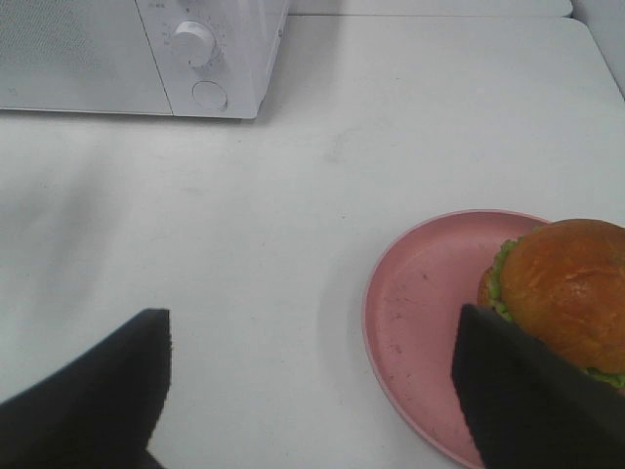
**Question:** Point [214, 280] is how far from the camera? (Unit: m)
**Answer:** Somewhere near 0.413 m.

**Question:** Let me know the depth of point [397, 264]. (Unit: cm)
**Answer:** 40.6 cm, roughly.

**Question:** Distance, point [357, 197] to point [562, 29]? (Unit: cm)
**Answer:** 40.8 cm or so.

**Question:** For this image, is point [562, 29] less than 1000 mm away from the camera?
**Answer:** Yes

